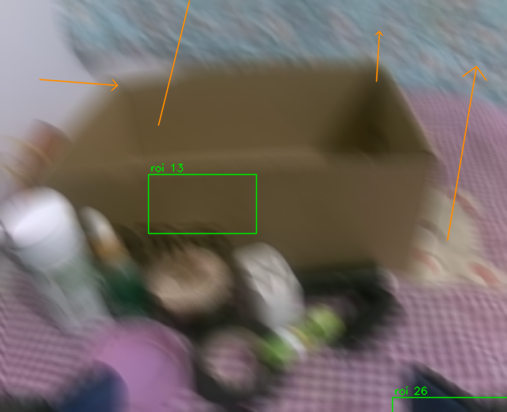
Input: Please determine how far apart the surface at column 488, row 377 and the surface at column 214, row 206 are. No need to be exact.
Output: 210mm
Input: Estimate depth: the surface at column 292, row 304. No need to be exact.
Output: 255mm
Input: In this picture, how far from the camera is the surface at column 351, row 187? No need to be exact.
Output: 271mm
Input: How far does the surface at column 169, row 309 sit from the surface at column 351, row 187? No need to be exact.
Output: 138mm
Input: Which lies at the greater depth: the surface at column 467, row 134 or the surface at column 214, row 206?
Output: the surface at column 467, row 134
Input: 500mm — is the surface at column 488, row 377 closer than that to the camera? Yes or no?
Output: yes
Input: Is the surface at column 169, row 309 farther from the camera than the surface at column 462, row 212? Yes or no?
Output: no
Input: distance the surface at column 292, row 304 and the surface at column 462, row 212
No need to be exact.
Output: 220mm
